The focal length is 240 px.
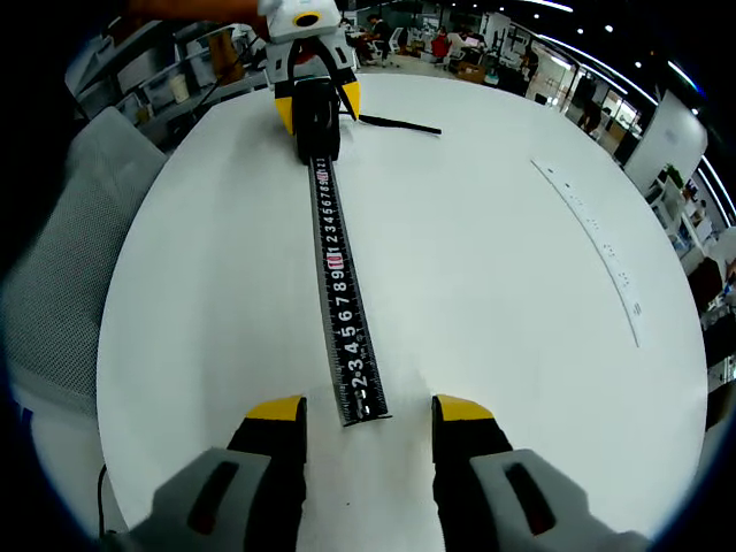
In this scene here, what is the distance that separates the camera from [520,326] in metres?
0.151

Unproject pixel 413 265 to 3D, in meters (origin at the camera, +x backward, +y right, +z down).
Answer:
(-0.171, 0.030, -0.013)

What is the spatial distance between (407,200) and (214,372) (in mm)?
202

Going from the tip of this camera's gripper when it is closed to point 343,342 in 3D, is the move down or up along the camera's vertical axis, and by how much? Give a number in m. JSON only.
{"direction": "up", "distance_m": 0.029}

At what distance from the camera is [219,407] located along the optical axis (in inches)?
4.65

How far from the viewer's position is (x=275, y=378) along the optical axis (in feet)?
0.430

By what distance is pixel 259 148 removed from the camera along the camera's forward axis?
0.249 m

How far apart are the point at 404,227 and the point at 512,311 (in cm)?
10.6

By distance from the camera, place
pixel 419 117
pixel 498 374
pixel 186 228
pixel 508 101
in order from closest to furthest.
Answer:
pixel 498 374 < pixel 186 228 < pixel 419 117 < pixel 508 101

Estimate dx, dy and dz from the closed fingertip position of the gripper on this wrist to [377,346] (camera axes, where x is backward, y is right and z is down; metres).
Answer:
(-0.018, 0.000, -0.024)

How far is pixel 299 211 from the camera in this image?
0.194 metres

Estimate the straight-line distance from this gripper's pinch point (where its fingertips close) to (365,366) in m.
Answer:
0.019

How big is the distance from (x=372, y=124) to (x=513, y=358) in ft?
1.025

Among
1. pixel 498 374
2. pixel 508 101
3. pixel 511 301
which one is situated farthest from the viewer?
pixel 508 101

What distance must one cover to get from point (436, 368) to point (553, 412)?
101 mm

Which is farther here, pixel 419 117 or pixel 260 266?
pixel 419 117

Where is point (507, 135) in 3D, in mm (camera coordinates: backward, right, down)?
(-302, 226, -247)

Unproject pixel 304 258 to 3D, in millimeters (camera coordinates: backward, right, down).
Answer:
(-172, -49, -19)

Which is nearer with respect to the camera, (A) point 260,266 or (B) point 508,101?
(A) point 260,266

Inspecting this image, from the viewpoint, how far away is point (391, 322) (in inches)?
5.94

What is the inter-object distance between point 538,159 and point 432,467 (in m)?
0.409

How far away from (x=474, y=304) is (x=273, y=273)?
0.144 metres

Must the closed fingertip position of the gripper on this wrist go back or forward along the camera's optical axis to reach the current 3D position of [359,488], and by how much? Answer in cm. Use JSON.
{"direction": "back", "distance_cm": 2.4}

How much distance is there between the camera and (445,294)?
0.528ft

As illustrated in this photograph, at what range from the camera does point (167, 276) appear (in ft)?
0.527

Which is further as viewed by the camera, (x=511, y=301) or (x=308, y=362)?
(x=511, y=301)

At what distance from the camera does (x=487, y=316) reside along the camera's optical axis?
0.154m
